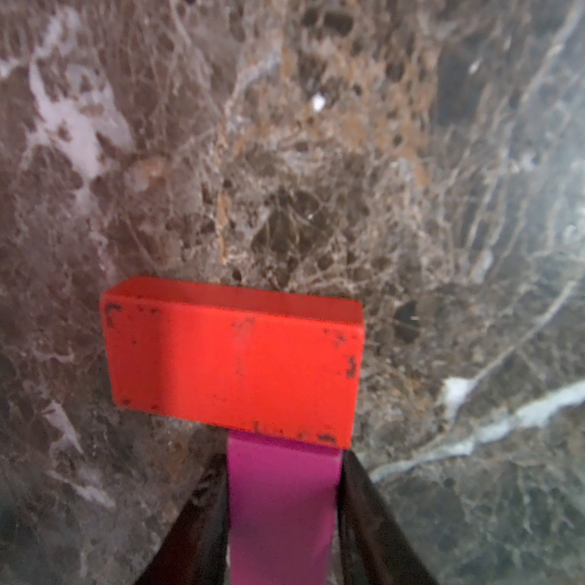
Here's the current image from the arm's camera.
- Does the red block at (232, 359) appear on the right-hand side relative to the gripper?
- No
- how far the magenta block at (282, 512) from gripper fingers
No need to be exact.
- About 1 cm
